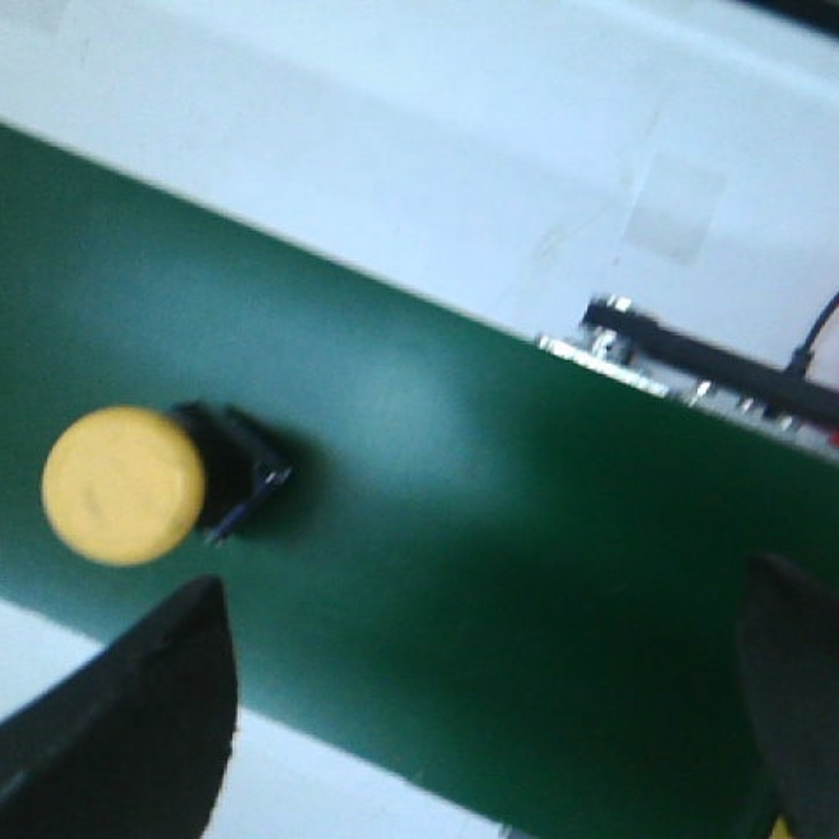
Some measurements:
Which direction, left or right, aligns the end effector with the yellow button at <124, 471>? left
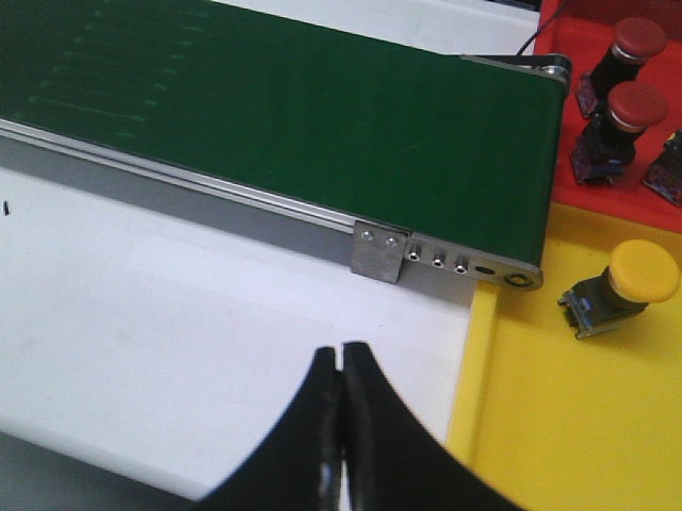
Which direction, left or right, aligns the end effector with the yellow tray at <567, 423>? right
